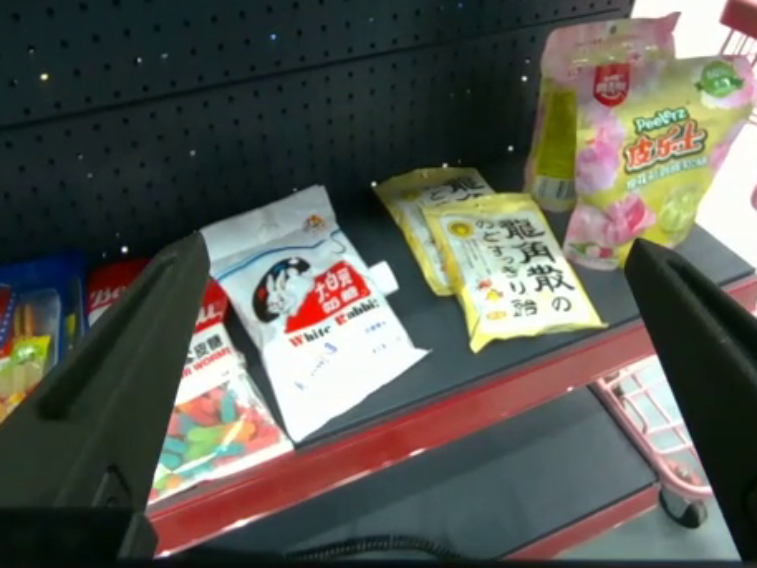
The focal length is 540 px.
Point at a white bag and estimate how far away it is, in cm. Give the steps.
Location: (320, 320)
Edges: (250, 335), (364, 264)
Size in the image = sqrt((364 - 250)^2 + (335 - 264)^2) = 134 px
Real size: about 12.4 cm
Depth = focal length * real size / size in the image = 540 * 12.4 / 134 = 50.0 cm
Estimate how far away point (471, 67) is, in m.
0.613
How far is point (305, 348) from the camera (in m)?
0.465
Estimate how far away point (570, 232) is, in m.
0.569
